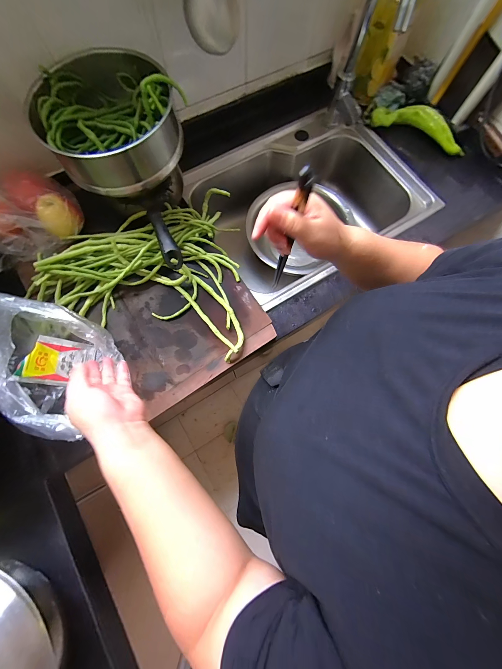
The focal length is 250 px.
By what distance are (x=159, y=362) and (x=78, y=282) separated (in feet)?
0.805

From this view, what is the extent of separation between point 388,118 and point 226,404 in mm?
1223

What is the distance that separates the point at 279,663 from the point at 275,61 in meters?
1.273

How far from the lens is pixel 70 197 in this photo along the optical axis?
1.749 feet

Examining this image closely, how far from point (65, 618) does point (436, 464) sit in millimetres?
595

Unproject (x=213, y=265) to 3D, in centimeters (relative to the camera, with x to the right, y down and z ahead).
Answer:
(-7.8, -14.5, 52.8)

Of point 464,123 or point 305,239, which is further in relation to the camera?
point 464,123

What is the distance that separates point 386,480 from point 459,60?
975 millimetres

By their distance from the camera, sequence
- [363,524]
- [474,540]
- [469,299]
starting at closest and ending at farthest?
[474,540] < [363,524] < [469,299]

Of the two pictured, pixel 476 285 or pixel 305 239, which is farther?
pixel 305 239

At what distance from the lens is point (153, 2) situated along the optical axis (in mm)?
477

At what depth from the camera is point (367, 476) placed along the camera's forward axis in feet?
0.563

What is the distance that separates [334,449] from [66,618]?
540 mm

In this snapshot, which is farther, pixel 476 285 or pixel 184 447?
pixel 184 447

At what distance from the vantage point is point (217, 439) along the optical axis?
123.3 centimetres

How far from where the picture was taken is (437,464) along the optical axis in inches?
5.96

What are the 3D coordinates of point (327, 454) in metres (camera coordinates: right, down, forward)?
(0.060, 0.094, 0.195)

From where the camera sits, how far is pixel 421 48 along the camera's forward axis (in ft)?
2.079

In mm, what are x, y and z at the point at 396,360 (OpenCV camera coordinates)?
(122, 22, 211)

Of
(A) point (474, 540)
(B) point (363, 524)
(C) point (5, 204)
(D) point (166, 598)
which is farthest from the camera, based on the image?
(C) point (5, 204)

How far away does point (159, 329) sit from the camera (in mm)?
509

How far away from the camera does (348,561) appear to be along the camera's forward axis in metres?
0.155

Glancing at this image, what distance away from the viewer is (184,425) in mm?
1228
